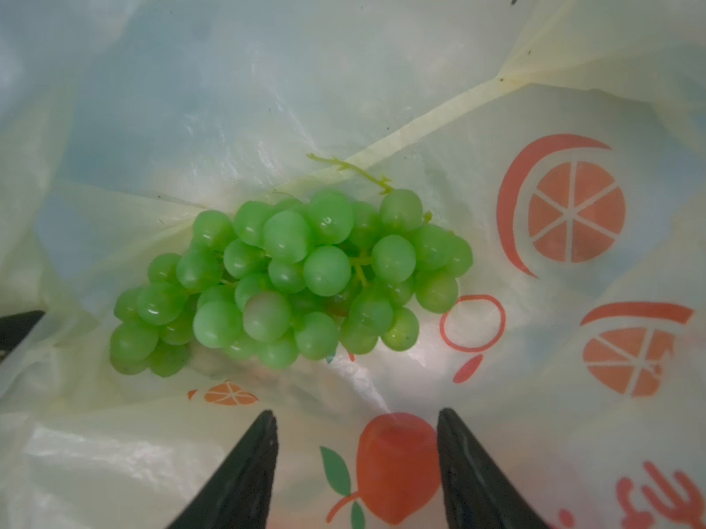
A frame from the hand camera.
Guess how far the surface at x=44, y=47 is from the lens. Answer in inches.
Approx. 6.8in.
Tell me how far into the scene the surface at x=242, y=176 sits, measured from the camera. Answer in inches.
Approx. 6.4in.
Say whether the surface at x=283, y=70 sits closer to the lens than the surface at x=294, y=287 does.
Nope.
